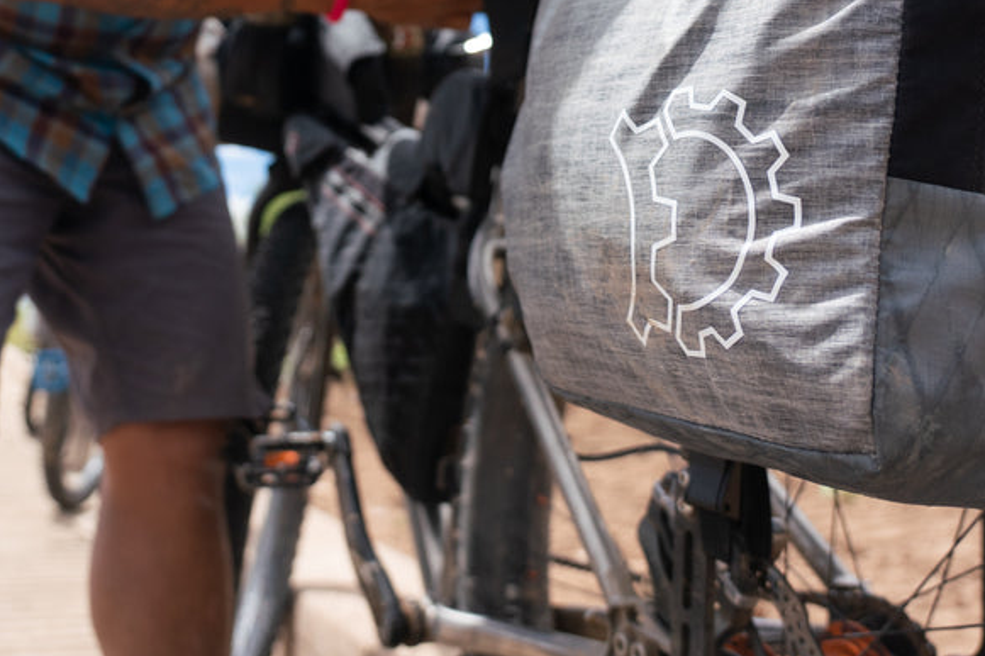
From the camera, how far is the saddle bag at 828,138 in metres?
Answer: Roughly 0.79 m
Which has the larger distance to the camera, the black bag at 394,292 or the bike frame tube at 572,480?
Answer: The black bag
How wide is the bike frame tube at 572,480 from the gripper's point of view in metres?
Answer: Roughly 0.02 m
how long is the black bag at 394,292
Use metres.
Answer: Roughly 0.38 m
